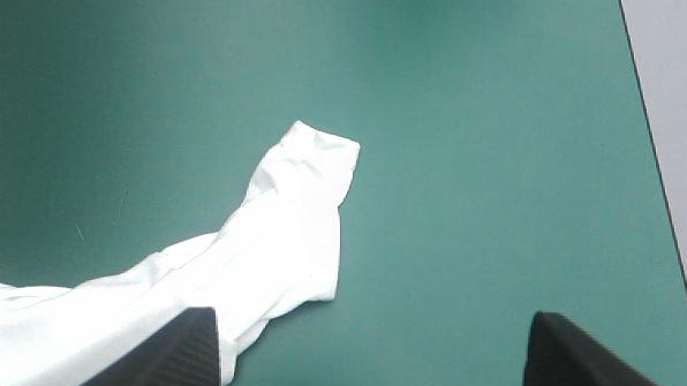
1. In gripper-forward terms, how far away is the white cloth at pixel [270, 262] from the tips in mm?
The gripper's remaining advance to be level with the white cloth at pixel [270, 262] is 213 mm.
2. Would the gripper have to move left or right to meet the white cloth at pixel [270, 262]?
The lateral correction needed for the white cloth at pixel [270, 262] is to the left.
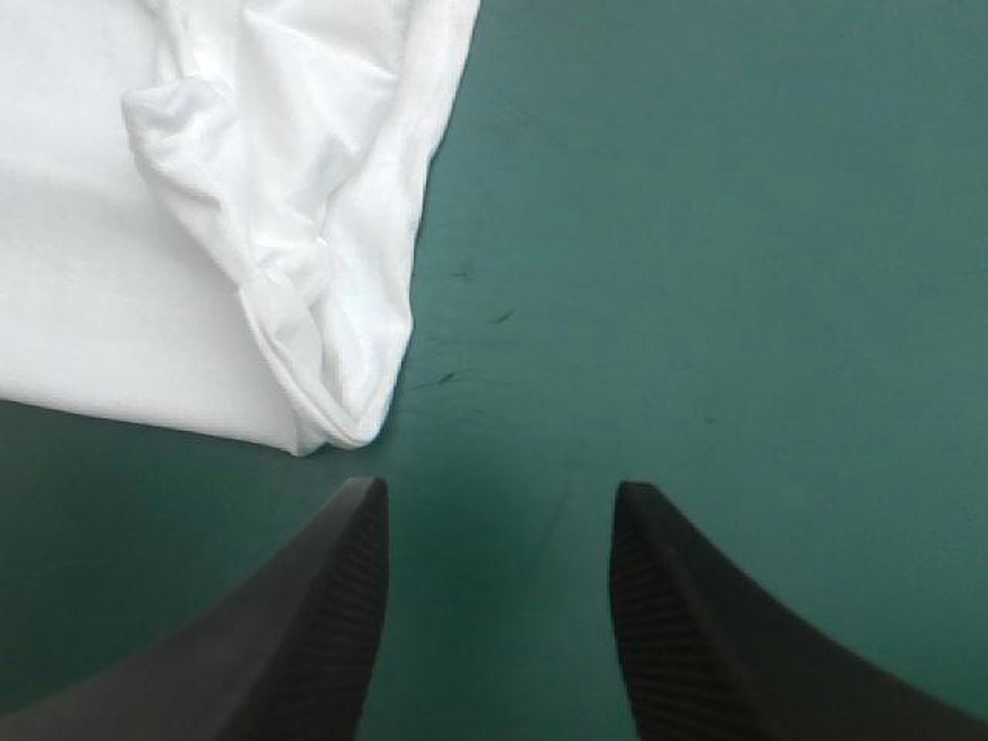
3. In gripper-forward terms, how far away is the white cloth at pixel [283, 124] from the tips in mm?
The gripper's remaining advance to be level with the white cloth is 204 mm.
4. Would the gripper have to move left or right to meet the white cloth?
The lateral correction needed for the white cloth is to the left.
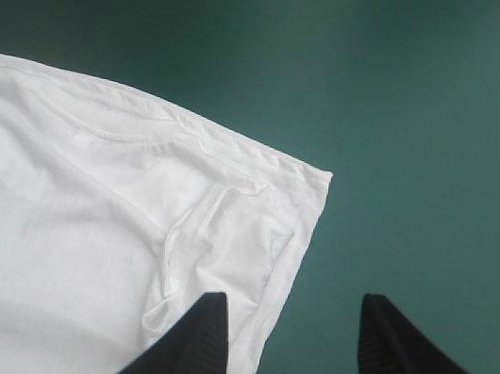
5. In gripper-forward terms, how far away is the white cloth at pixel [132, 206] from the tips in mm?
The gripper's remaining advance to be level with the white cloth is 290 mm.
6. Would the gripper have to move left or right to meet the white cloth?
The lateral correction needed for the white cloth is to the left.
